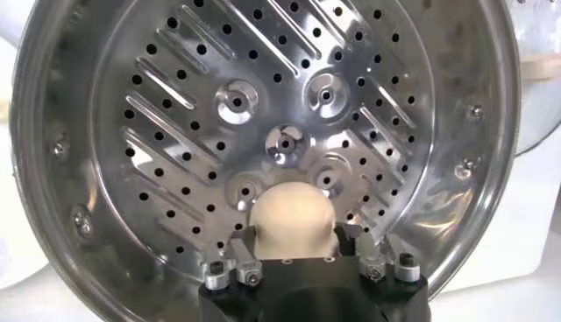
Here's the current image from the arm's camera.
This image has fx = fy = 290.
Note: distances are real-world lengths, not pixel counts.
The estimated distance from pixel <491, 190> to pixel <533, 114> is 34.4 centimeters.
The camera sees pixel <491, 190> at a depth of 20.8 centimeters.
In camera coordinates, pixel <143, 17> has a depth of 18.6 centimeters.
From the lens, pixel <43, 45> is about 12.9 centimeters away.
